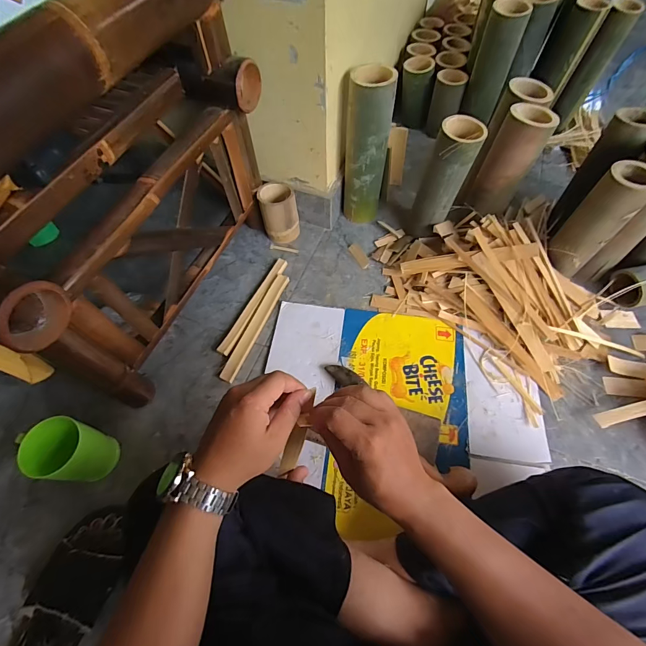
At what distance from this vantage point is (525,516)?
455 millimetres

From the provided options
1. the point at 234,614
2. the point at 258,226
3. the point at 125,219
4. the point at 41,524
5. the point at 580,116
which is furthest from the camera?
the point at 580,116

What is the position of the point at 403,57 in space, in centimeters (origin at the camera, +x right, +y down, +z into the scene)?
(25.0, -82.2, 107.7)

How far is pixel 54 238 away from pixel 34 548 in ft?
2.416

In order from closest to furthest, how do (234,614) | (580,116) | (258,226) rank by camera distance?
(234,614)
(258,226)
(580,116)

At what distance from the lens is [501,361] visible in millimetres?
717

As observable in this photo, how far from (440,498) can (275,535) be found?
0.211 metres

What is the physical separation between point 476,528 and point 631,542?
0.765 ft

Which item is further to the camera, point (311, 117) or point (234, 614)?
point (311, 117)

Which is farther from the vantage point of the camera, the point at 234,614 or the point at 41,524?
the point at 41,524

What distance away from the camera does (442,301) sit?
2.531ft

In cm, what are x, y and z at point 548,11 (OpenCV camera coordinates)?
(53.7, -74.2, 82.9)

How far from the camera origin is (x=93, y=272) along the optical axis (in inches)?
18.81

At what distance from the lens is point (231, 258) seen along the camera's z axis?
2.846ft

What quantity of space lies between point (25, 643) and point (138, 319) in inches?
19.46

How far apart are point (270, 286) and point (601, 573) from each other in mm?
699

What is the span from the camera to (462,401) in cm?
67.6

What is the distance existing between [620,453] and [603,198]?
0.457 meters

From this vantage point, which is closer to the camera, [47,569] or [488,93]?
[47,569]

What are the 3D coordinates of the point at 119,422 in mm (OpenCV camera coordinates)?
(-394, 192, 672)

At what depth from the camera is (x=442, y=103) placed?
1010 mm

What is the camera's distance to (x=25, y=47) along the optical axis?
1.088 ft

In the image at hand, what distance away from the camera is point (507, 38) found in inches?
32.70
